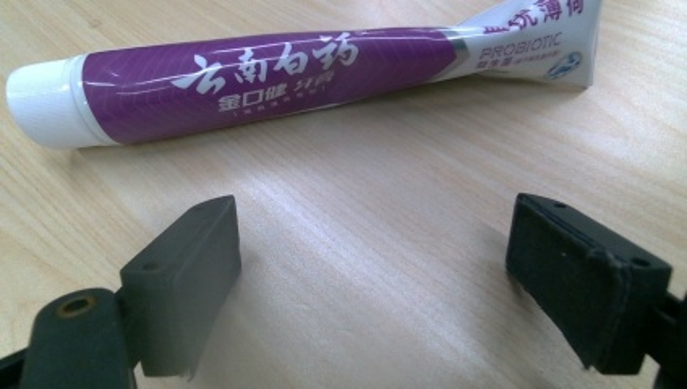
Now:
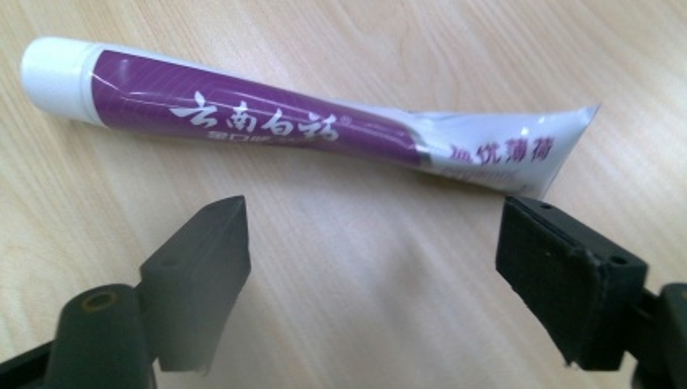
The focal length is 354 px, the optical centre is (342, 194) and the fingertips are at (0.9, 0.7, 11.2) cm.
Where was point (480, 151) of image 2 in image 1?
[513, 20]
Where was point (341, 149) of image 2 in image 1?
[364, 75]
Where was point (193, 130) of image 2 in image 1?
[202, 103]
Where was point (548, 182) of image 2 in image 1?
[594, 44]
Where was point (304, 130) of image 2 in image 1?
[320, 56]
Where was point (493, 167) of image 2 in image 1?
[533, 32]
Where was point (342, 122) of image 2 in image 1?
[358, 34]
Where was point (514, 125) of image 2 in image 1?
out of view
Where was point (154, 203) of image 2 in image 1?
[179, 208]
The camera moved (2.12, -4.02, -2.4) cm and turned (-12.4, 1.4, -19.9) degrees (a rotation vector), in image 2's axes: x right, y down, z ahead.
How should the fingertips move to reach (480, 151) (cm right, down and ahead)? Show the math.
Match in image 1: (513, 20)
Lens distortion: small
Corrected for the turn = (513, 20) rotated by (12.4, -1.4, 19.9) degrees = (590, -3)
Disparity in y = -3 − 151 = -154 px
Pixels from centre = -3 − 194 = -197 px
Depth = (focal length × move down − pixels from centre × move ahead) / disparity = (354 × (-4.02) − (-197) × (-2.4)) / (-154) = (-1423.08 − 472.8) / (-154) = -1895.88 / (-154) = 12.3 cm
Right of the camera = (x − centre x) × depth / focal length = (480 − 342) × 12.3 / 354 = 4.8 cm
Down from the camera = (y − centre y) × depth / focal length = (151 − 194) × 12.3 / 354 = -1.5 cm
From the fingertips = (right, down, depth) − fingertips = (4.8, -1.5, 12.3) − (0.9, 0.7, 11.2) = (3.9, -2.2, 1.1) cm
Between the fingers? no
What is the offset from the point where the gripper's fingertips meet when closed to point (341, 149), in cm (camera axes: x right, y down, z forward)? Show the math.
Match in image 1: (364, 75)
Lens distortion: small
Corrected for the turn = (364, 75) rotated by (12.4, -1.4, 19.9) degrees = (414, -1)
Disparity in y = -1 − 149 = -150 px
Pixels from centre = -1 − 194 = -195 px
Depth = (focal length × move down − pixels from centre × move ahead) / disparity = (354 × (-4.02) − (-195) × (-2.4)) / (-150) = (-1423.08 − 468) / (-150) = -1891.08 / (-150) = 12.6 cm
Right of the camera = (x − centre x) × depth / focal length = (341 − 342) × 12.6 / 354 = 0.0 cm
Down from the camera = (y − centre y) × depth / focal length = (149 − 194) × 12.6 / 354 = -1.6 cm
From the fingertips = (right, down, depth) − fingertips = (0.0, -1.6, 12.6) − (0.9, 0.7, 11.2) = (-0.9, -2.3, 1.4) cm
Between the fingers? no
